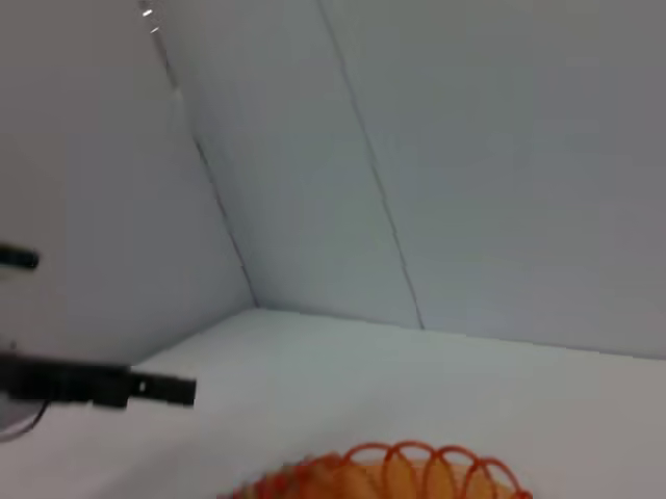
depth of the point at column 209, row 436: 64.0cm
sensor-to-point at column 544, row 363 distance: 57.6cm
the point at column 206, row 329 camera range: 102.8cm
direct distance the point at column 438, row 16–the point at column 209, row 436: 45.5cm
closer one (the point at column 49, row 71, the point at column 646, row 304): The point at column 646, row 304
